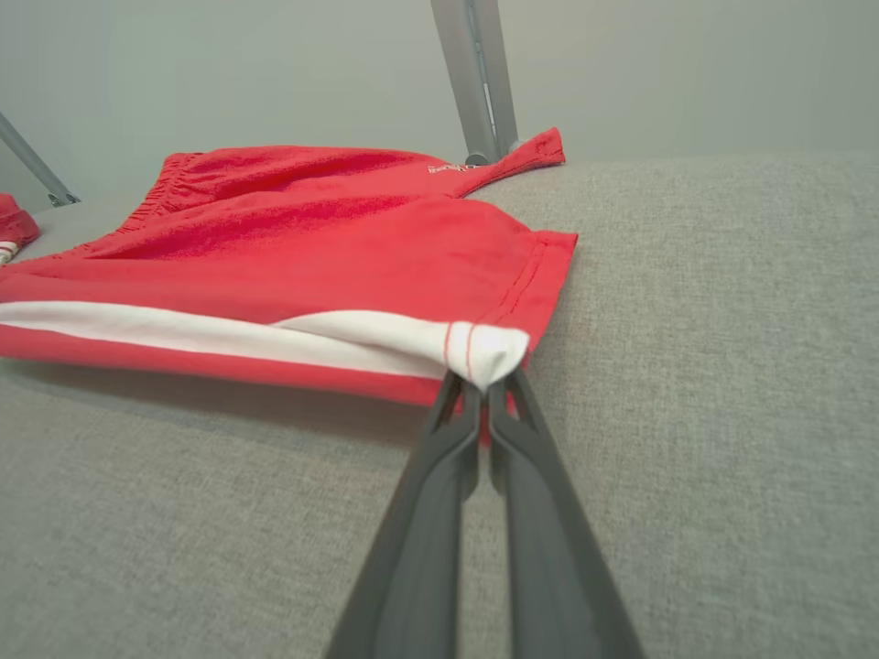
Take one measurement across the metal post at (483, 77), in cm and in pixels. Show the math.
True span ≈ 7.2 cm
Endpoints: (451, 83), (508, 74)
Span in pixels = √((508 − 451)² + (83 − 74)²) = 58 px
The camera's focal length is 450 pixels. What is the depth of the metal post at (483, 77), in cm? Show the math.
Distance = focal length × true span ÷ span in pixels = 450 × 7.2 ÷ 58 = 55.9 cm
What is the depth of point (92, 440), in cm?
19.6
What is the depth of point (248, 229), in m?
0.268
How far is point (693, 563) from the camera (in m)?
0.119
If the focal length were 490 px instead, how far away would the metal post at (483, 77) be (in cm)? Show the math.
Distance = focal length × true span ÷ span in pixels = 490 × 7.2 ÷ 58 = 60.8 cm
